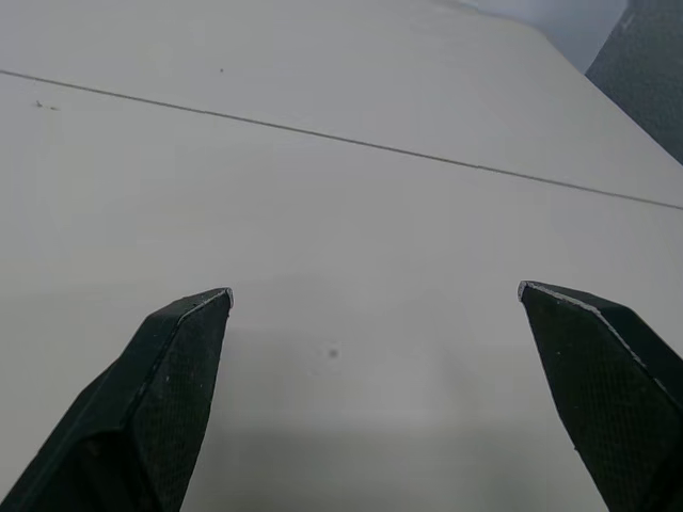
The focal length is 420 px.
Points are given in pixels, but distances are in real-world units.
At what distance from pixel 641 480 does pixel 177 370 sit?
0.076 meters

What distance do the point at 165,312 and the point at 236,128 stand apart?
0.180 meters

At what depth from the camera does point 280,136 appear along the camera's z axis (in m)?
0.240

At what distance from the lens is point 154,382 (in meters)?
0.063

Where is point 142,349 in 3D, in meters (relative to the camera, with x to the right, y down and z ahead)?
(-0.033, 0.015, 0.067)

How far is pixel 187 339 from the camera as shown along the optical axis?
0.245 ft

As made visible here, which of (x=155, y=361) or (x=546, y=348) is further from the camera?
(x=546, y=348)

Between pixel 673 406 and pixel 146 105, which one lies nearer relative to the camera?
pixel 673 406

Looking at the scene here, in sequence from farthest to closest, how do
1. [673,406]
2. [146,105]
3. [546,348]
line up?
[146,105] > [546,348] > [673,406]

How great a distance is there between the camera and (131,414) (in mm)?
57

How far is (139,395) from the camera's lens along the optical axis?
60 mm

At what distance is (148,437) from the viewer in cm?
6.1

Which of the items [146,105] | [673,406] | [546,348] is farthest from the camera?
[146,105]

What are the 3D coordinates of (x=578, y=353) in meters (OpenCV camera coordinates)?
(0.045, 0.018, 0.078)

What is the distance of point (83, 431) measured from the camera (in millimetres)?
56

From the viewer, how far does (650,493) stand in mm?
61

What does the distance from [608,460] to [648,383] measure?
0.059ft

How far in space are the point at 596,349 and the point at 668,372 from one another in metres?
0.013

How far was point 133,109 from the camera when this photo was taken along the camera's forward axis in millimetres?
226

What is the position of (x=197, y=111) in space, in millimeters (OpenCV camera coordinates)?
(-85, -86, 240)
